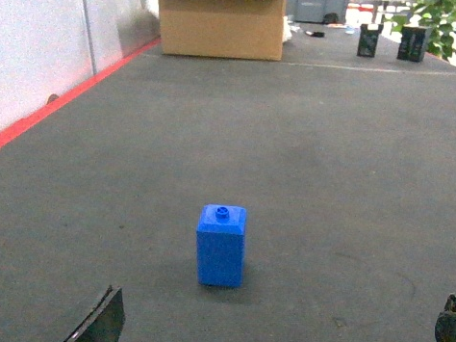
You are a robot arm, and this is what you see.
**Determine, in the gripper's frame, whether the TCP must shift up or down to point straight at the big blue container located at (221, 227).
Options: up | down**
down

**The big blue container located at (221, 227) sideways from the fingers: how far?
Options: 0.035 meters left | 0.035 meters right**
0.035 meters left

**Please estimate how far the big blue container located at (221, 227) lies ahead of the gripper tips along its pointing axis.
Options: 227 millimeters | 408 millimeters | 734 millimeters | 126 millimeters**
227 millimeters

